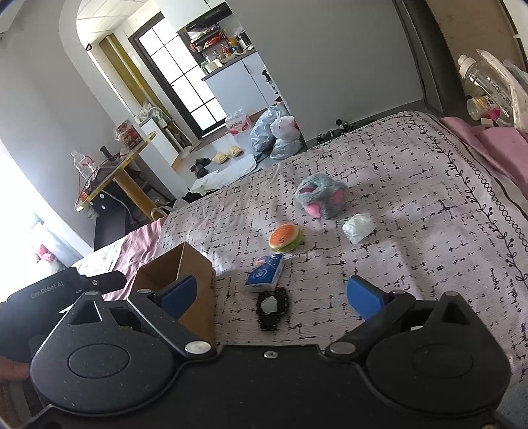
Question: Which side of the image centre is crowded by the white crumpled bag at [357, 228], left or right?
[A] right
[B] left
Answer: [A] right

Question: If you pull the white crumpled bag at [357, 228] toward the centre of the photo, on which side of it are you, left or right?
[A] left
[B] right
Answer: [A] left

